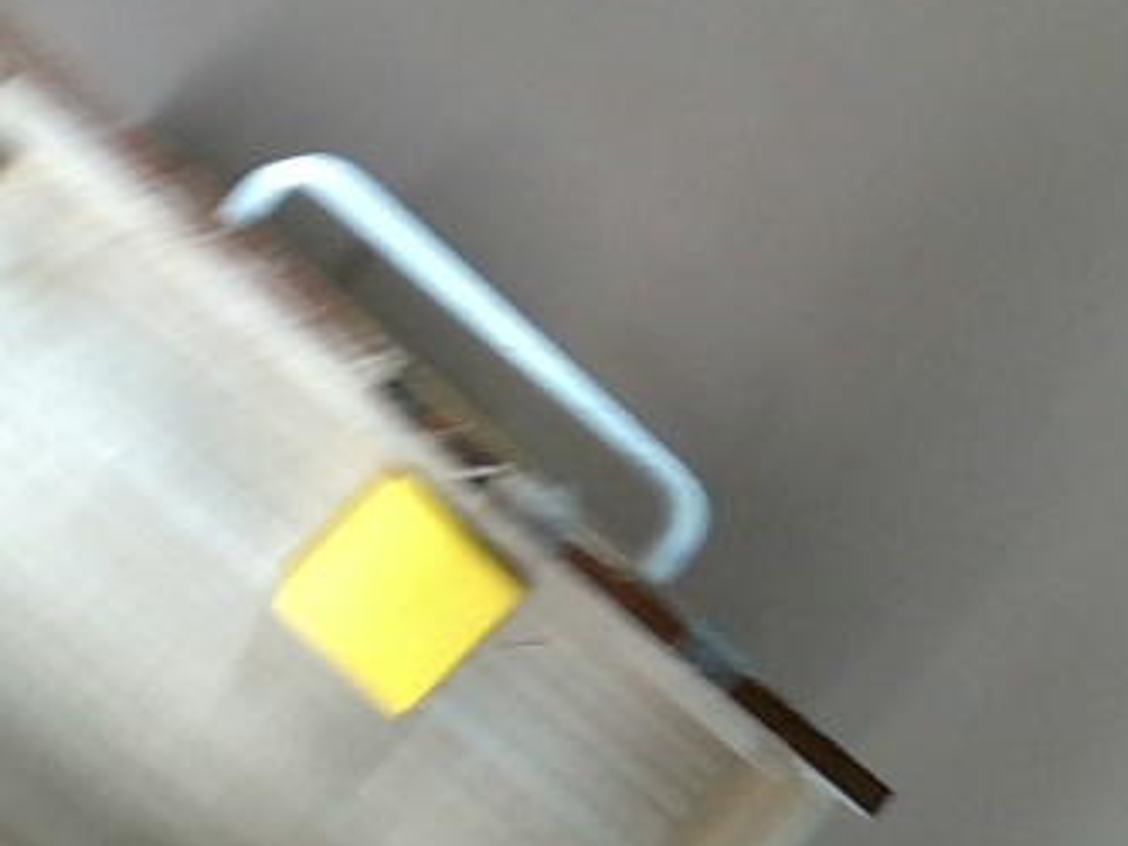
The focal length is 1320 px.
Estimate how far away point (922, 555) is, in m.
0.552
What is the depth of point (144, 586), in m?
0.391
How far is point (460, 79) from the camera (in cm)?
51.5
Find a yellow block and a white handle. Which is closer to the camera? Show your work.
Yellow block: at (392, 592), depth ≈ 37.0 cm
White handle: at (361, 212), depth ≈ 41.8 cm
Comparison: 37.0 < 41.8
Answer: yellow block
